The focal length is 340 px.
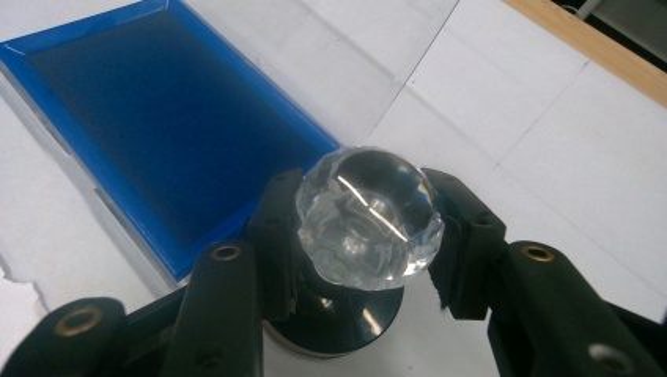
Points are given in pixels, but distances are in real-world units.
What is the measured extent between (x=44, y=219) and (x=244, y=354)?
12.5 cm

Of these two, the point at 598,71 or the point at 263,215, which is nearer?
the point at 263,215

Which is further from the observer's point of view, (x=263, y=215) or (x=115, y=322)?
(x=263, y=215)

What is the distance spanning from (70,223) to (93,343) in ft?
0.327

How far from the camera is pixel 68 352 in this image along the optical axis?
0.050m

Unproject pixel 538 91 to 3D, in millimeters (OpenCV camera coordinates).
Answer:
(136, -64, 225)

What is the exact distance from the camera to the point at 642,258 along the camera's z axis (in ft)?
0.565

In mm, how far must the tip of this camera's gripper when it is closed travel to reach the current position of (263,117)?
68

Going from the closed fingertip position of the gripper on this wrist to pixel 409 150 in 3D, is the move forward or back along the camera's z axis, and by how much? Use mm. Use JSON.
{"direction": "forward", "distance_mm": 66}

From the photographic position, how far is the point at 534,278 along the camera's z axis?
0.063 m

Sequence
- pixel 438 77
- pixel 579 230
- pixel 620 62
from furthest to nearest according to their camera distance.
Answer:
pixel 620 62, pixel 438 77, pixel 579 230

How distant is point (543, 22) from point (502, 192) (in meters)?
0.224

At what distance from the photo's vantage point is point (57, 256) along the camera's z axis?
0.122m

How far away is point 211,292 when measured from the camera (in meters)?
0.061

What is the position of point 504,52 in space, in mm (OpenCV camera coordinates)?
(121, -96, 240)

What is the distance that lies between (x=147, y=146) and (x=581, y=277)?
14.4cm

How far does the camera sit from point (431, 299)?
14.0 cm

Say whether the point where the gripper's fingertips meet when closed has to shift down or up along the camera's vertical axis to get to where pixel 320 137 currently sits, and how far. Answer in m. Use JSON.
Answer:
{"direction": "up", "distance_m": 0.029}

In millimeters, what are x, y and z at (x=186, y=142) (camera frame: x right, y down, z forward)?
(-60, -19, 140)

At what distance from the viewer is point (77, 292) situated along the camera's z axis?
118mm

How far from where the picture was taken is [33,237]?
0.406ft

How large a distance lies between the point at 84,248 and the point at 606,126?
293 mm

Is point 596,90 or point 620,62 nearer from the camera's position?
point 596,90

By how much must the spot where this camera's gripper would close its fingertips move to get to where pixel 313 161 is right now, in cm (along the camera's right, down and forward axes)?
(-1.7, -1.8, 3.3)

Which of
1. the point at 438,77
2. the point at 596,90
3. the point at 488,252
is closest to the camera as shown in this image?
the point at 488,252

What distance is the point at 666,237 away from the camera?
0.598ft

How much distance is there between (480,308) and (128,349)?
0.074 meters
